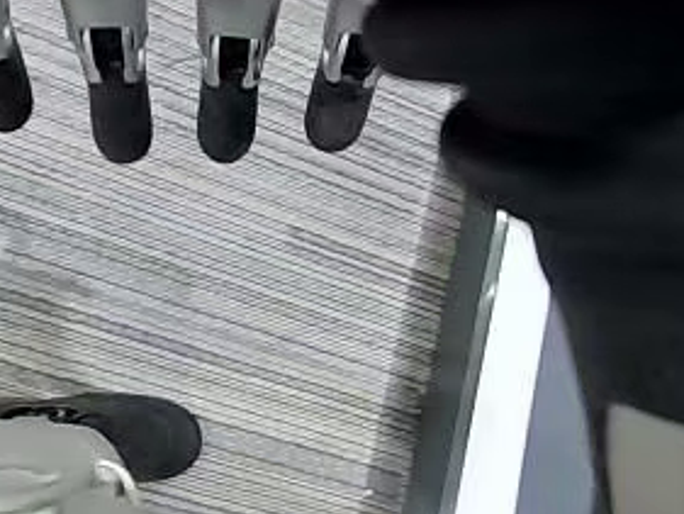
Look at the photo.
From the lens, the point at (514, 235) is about 50 cm away.
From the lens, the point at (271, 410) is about 53 cm away.
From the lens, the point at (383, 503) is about 55 cm away.
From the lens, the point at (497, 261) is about 50 cm away.
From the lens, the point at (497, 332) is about 48 cm away.
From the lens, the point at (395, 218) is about 58 cm away.
